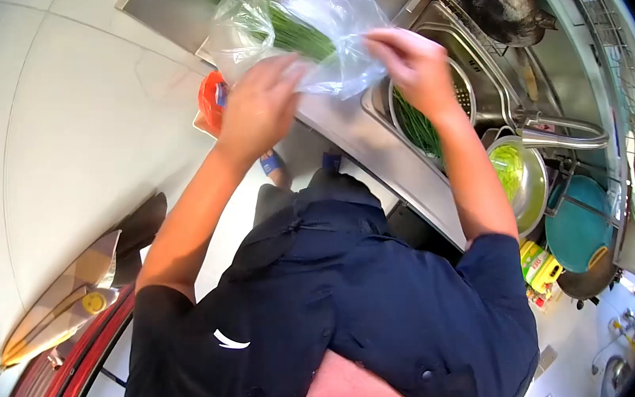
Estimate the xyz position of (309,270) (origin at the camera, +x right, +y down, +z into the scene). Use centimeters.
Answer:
(-0.8, 8.0, 26.4)

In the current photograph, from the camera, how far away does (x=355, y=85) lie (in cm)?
39.2

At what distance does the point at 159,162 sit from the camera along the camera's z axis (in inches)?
25.58

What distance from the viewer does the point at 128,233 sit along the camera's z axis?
0.675 meters

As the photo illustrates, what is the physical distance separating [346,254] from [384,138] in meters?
0.350

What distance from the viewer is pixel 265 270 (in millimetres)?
275

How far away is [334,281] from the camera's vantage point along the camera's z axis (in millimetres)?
243

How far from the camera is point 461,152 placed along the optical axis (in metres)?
0.279

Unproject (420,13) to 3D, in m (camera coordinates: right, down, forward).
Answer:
(0.272, -0.468, 0.446)

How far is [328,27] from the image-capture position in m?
0.435

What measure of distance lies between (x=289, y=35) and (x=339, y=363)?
0.572 m

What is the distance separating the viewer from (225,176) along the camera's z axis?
12.08 inches

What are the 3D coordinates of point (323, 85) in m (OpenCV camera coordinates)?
(0.013, -0.202, 0.405)

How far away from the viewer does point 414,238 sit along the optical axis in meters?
1.407
